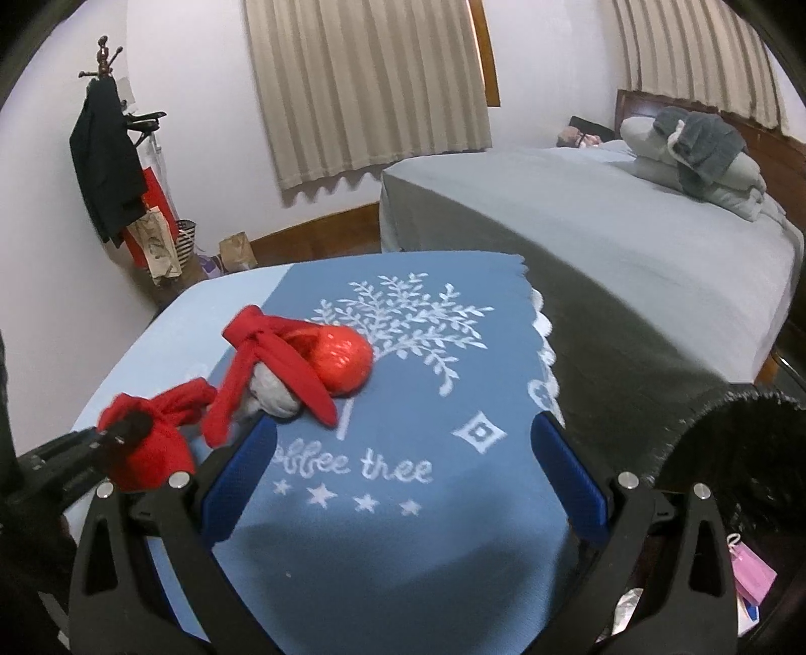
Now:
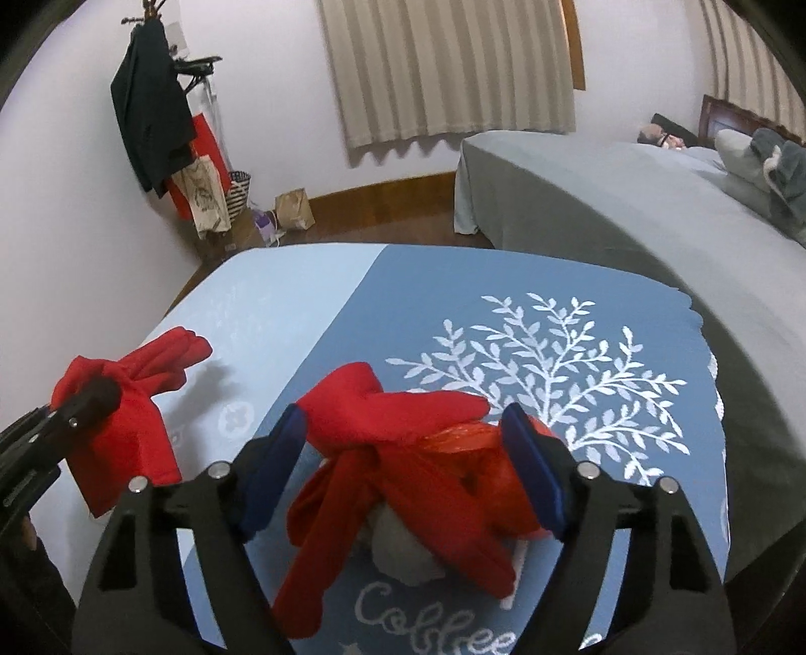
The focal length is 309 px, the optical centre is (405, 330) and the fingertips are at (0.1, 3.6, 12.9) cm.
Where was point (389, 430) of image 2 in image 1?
[264, 326]
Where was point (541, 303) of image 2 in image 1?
[386, 280]
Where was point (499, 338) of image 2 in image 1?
[353, 304]
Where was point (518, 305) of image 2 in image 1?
[370, 284]
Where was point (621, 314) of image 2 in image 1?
[450, 277]
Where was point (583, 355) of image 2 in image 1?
[407, 304]
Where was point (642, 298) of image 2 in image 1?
[476, 265]
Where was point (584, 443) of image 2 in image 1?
[396, 348]
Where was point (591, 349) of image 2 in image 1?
[415, 299]
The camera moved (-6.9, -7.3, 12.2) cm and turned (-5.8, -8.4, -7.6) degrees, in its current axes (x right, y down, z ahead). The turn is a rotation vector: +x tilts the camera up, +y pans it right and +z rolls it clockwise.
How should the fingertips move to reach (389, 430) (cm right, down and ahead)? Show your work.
Same point in image 1: (264, 326)
Lens distortion: small
With the camera's turn undone = (264, 326) rotated by (5.8, 8.4, 7.6) degrees = (318, 281)
Parallax in y = 281 - 430 = -149 px
Pixels from centre = 281 - 330 = -49 px
Depth = (focal length × move down - pixels from centre × move ahead) / parallax = (309 × (-7.3) - (-49) × 12.2) / (-149) = (-2255.7 - (-597.8)) / (-149) = -1657.9 / (-149) = 11.1 cm
Right of the camera = (x - centre x) × depth / focal length = (389 - 405) × 11.1 / 309 = -0.6 cm
Down from the camera = (y - centre y) × depth / focal length = (430 - 330) × 11.1 / 309 = 3.6 cm
Offset = (right, down, depth) - fingertips = (-0.6, 3.6, 11.1) - (0.1, 3.6, 12.9) = (-0.7, 0.0, -1.8) cm
If I closed now, would that point be between the fingertips? yes
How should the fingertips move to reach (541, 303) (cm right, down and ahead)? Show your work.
Same point in image 1: (386, 280)
Lens distortion: too large to triangulate
Estimated depth ≈ 23.2 cm
Right of the camera ≈ 11.0 cm
Down from the camera ≈ -2.2 cm
Offset = (right, down, depth) - fingertips = (11.0, -2.2, 23.2) - (0.1, 3.6, 12.9) = (10.9, -5.8, 10.3) cm
If I closed now, would that point be between the fingertips? no
